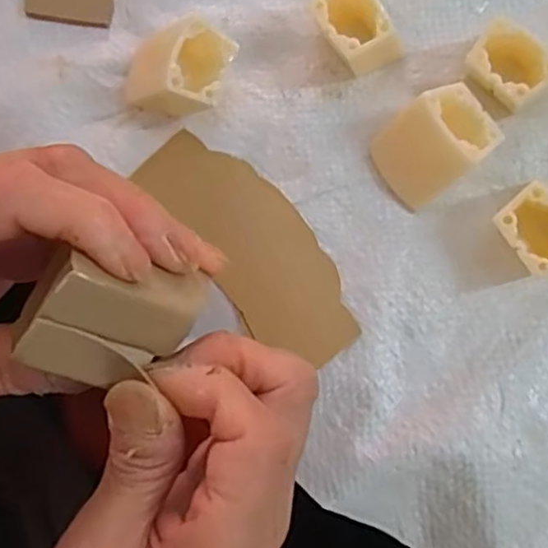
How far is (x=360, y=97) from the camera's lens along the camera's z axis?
0.978 ft

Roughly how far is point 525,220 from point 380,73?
93 millimetres

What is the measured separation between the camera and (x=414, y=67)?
300 mm

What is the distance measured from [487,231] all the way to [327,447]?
116 millimetres

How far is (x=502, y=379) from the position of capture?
0.272 m

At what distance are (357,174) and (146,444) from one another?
16.1 centimetres

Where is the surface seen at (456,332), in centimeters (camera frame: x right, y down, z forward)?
(7.7, 2.4, 28.1)

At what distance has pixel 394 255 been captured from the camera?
11.17 inches

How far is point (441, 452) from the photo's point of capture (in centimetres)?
26.8

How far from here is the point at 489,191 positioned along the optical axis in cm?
29.1

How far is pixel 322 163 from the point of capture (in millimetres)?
292

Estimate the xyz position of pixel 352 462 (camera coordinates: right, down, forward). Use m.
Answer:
(0.032, 0.076, 0.275)

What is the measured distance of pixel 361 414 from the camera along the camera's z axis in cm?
27.6

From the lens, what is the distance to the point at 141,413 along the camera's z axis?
17.6 cm

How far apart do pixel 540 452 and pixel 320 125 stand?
0.540 feet

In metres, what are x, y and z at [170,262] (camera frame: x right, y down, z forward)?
(-0.029, -0.004, 0.187)
